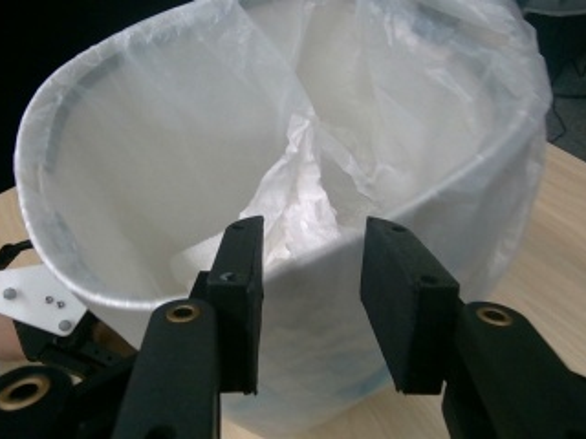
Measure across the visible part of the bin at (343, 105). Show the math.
Real size ≈ 20.5 cm
Edges: (24, 218), (526, 218)
Size in the image = 526 - 24 = 502 px
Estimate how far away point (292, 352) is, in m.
0.136
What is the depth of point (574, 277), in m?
0.344
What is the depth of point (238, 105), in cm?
25.0
